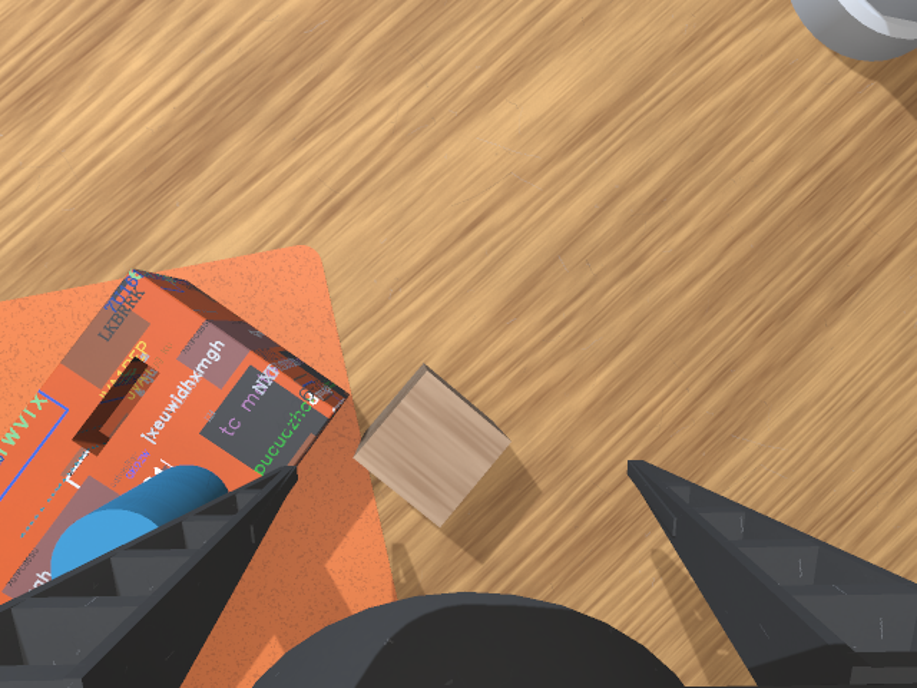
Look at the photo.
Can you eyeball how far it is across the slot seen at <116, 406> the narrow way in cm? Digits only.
1.0
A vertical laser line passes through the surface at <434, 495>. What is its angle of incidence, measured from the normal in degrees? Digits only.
0
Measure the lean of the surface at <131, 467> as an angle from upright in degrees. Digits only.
90
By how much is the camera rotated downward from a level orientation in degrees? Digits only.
84
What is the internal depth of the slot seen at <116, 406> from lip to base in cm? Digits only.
1.4
